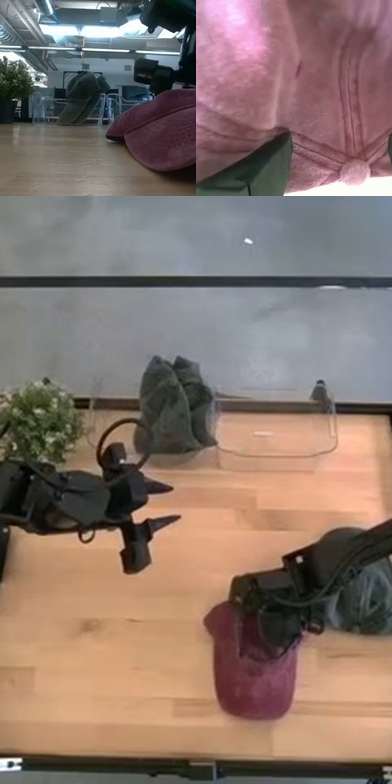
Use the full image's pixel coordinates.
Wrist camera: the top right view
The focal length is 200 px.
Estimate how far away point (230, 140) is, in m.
0.100
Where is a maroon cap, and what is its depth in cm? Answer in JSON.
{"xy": [335, 73], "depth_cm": 11.4}
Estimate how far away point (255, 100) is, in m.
0.100
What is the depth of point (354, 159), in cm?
11.8
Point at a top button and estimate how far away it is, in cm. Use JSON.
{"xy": [354, 171], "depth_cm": 11.7}
